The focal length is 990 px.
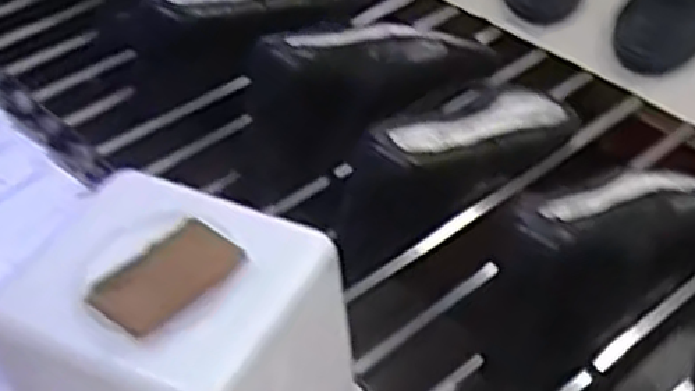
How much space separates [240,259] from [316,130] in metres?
0.326

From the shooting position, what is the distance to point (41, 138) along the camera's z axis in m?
0.896

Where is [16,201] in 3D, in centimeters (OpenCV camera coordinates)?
(-26.7, 0.5, 81.7)

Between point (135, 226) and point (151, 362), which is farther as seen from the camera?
point (135, 226)

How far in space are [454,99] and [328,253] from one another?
1.303ft

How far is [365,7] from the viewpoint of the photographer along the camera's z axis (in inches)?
41.19

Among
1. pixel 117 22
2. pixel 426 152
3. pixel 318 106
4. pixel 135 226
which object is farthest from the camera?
pixel 117 22

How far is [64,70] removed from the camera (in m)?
1.047

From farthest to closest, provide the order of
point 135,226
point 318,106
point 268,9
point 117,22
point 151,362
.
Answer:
point 117,22
point 268,9
point 318,106
point 135,226
point 151,362

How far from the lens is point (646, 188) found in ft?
2.394

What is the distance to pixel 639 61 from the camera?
0.962 m

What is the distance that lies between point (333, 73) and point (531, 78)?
0.231 metres

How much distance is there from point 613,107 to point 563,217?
283 millimetres

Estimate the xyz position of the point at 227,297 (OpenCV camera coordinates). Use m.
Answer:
(-0.060, 0.051, 0.505)

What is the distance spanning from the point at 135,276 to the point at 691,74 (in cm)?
63.0

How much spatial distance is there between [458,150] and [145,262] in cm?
31.1

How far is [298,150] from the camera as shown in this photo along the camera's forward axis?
84.3cm

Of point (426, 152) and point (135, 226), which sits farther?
point (426, 152)

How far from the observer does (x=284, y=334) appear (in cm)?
50.3

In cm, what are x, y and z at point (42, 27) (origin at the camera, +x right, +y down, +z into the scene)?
(-33.0, -18.3, 110.2)

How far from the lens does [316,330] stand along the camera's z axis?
21.04 inches

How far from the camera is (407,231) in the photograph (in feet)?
2.619

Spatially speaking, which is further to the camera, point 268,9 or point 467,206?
point 268,9
